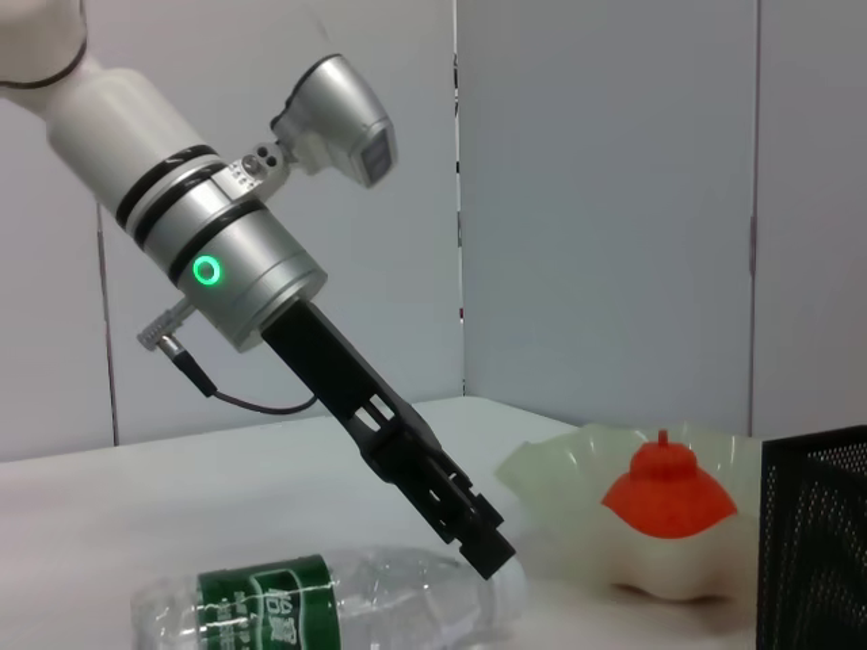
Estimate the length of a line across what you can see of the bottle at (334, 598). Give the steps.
Physical size: about 18.4 cm
Opposite edges: (133, 598), (524, 598)
Apparent size = 524 - 133 = 391 px
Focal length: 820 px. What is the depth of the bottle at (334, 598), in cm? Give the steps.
Depth = focal length * physical size / apparent size = 820 * 18.4 / 391 = 38.6 cm
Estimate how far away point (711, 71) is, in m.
0.680
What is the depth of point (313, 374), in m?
0.367
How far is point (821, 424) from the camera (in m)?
0.623
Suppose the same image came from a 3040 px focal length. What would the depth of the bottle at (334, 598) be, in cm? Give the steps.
Depth = focal length * physical size / apparent size = 3040 * 18.4 / 391 = 143.1 cm
